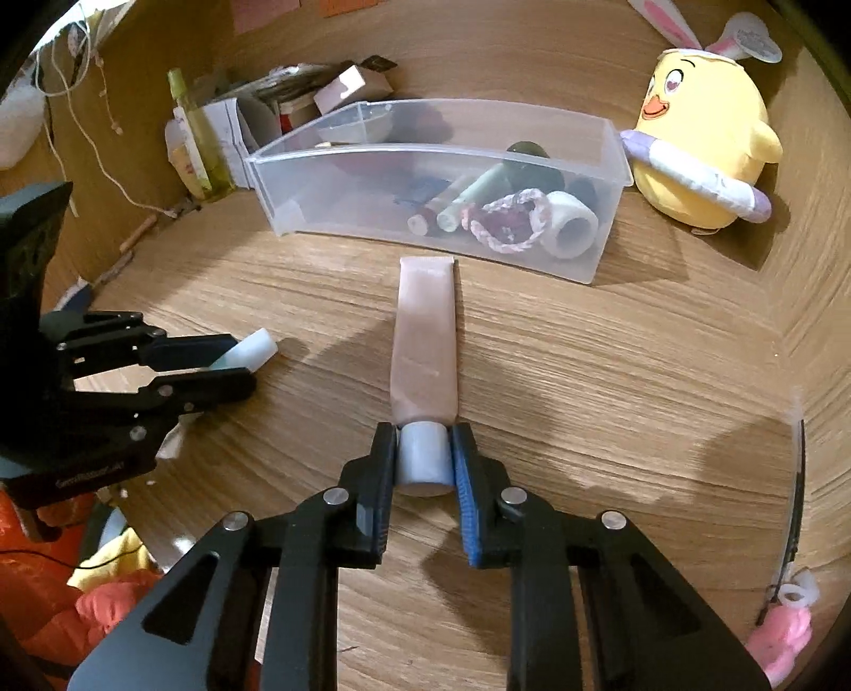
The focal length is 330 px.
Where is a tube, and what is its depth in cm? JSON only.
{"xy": [424, 365], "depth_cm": 14.2}
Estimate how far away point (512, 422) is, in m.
0.133
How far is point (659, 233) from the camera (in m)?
0.206
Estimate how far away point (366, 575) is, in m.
0.100
